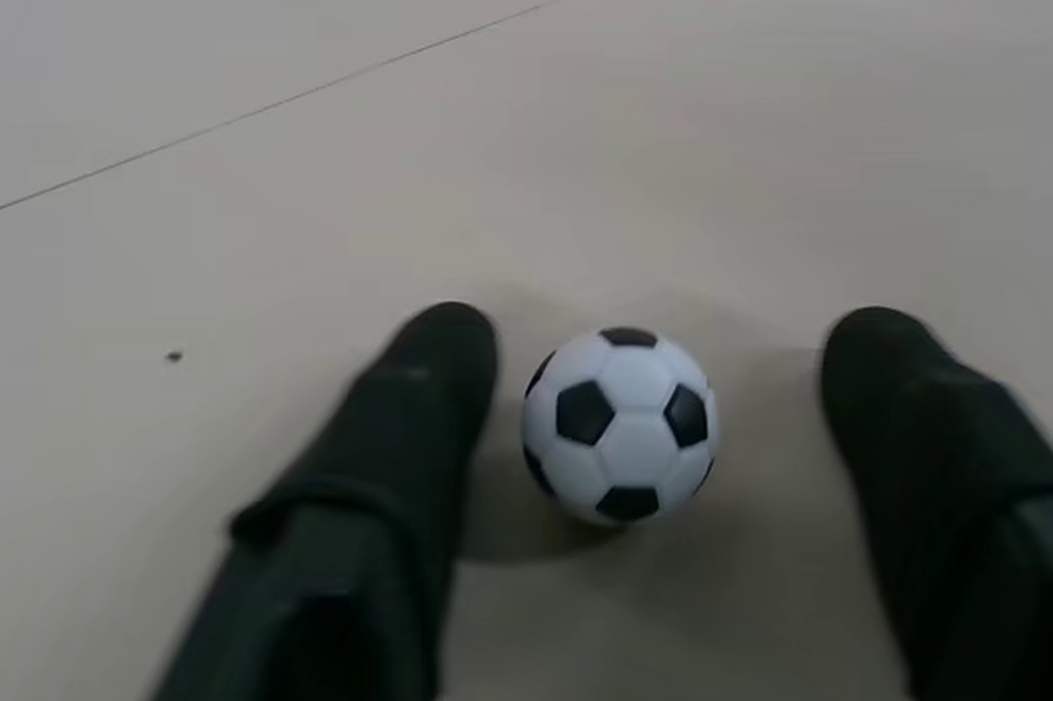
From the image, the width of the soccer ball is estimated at 0.9 inches.
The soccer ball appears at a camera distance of 3.4 inches.
